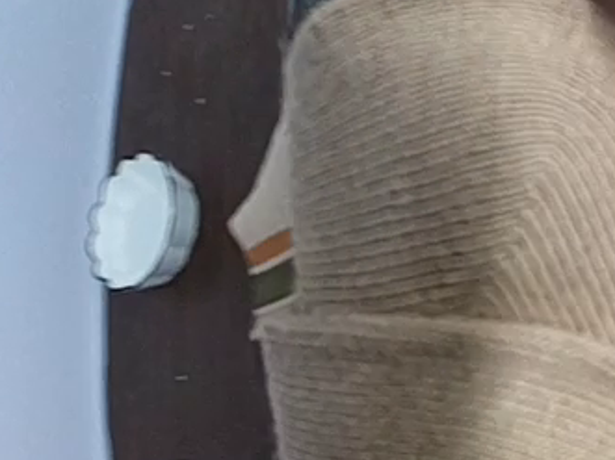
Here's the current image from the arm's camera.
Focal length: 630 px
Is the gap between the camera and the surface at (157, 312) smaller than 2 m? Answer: yep
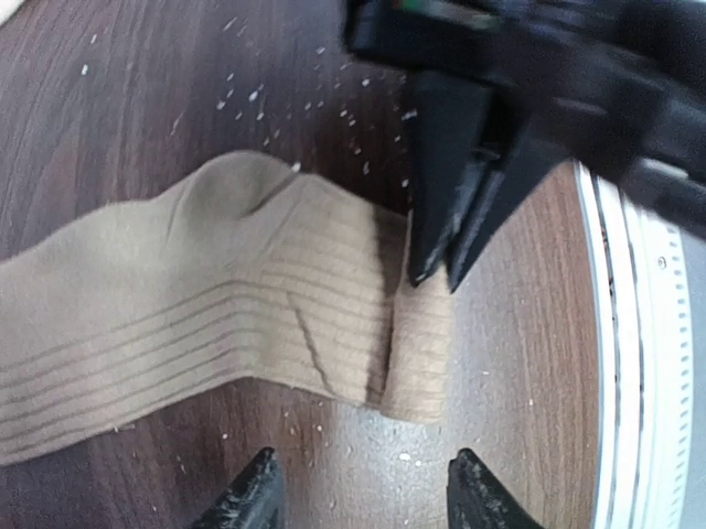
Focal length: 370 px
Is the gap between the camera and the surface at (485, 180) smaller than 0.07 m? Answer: nope
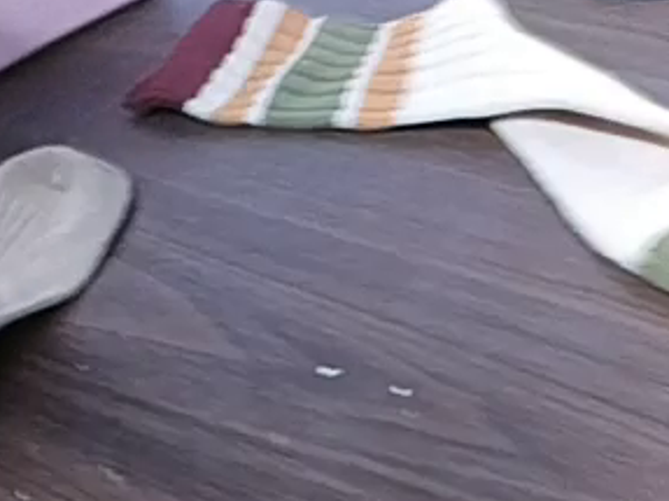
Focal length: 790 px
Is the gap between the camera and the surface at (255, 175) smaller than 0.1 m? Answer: nope
